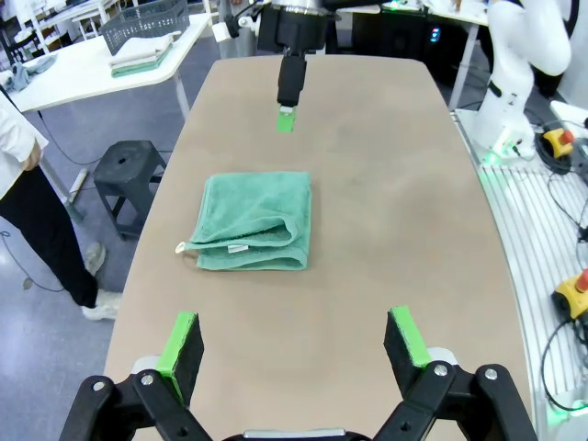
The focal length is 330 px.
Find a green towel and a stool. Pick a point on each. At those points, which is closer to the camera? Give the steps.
Green towel: pixel (254, 218), depth ≈ 51.6 cm
Stool: pixel (123, 174), depth ≈ 129.9 cm
Compare the depths: 51.6 < 129.9
Answer: green towel
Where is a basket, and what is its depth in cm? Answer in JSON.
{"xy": [162, 17], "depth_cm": 91.0}
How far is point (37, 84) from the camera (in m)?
1.001
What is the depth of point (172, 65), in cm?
89.8
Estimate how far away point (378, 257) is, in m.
0.479
